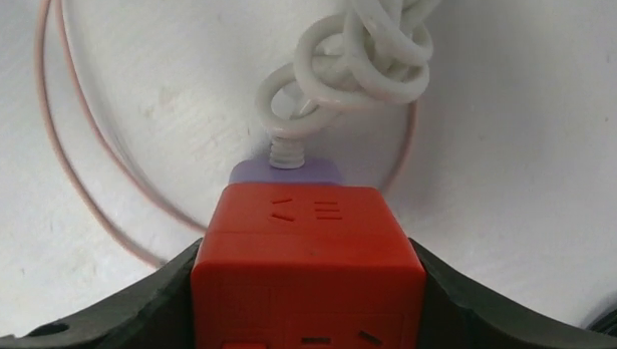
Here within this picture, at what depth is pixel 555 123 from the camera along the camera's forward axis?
7.04 inches

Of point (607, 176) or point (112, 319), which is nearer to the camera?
point (112, 319)

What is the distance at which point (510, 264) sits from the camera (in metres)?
0.199

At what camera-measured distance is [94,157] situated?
0.212 meters

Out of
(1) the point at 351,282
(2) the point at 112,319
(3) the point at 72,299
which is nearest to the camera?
(2) the point at 112,319

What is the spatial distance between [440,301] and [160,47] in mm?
159

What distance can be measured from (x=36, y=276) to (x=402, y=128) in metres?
0.211

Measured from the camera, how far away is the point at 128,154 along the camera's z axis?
0.209m

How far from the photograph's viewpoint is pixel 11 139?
21.5 cm

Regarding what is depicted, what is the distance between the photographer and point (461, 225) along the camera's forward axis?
0.196 meters

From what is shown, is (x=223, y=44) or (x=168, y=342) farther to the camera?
(x=223, y=44)

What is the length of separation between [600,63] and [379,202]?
110 millimetres

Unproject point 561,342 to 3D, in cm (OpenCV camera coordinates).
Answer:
(3.6, 2.4, 5.9)

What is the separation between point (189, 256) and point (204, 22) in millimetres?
110

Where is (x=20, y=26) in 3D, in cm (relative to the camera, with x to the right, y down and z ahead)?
(-13.0, -6.7, 19.8)

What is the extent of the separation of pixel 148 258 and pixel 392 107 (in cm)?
14.4

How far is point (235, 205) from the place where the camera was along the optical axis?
0.131 metres

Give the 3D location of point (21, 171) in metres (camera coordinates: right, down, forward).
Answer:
(-0.146, -0.001, 0.219)

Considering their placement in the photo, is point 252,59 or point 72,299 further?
point 72,299

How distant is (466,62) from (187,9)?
11.8cm

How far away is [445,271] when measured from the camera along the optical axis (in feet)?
0.351

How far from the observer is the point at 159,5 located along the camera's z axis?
0.614 ft

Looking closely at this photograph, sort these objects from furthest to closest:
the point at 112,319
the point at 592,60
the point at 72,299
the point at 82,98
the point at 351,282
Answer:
the point at 72,299 > the point at 82,98 > the point at 592,60 > the point at 351,282 > the point at 112,319
